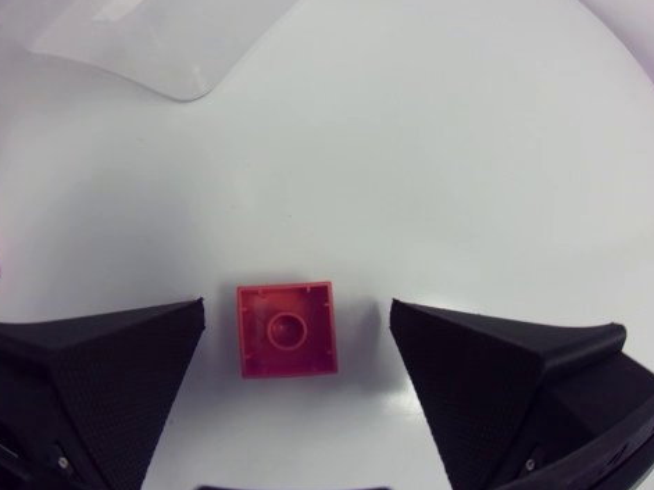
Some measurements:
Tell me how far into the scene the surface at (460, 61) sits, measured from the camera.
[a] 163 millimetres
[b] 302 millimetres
a
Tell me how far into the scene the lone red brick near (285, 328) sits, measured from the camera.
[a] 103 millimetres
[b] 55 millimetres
a
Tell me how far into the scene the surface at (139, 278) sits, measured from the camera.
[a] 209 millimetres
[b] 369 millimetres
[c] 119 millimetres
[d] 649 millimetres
c
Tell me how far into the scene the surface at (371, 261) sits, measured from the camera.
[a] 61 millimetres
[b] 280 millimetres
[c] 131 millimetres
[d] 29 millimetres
c
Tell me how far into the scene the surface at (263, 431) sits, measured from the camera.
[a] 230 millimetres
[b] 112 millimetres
b
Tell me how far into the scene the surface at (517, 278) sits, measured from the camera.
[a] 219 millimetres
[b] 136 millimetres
b
